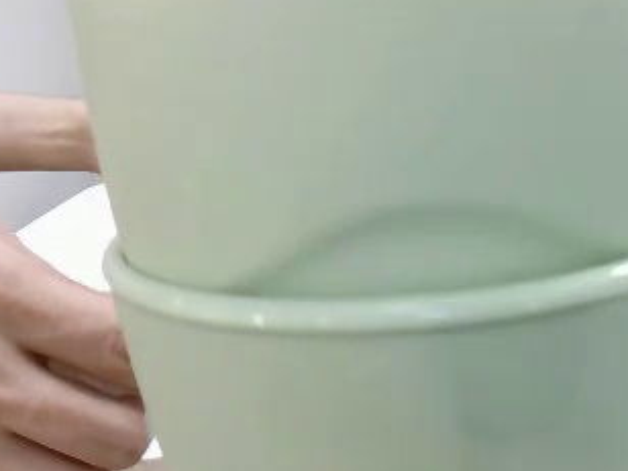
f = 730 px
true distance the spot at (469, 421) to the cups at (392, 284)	0.6 in
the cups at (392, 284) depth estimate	2.5 in
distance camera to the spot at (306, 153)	2.5 in
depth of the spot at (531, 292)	2.5 in
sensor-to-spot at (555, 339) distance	2.5 in
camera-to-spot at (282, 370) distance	2.7 in
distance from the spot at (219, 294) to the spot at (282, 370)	0.4 in
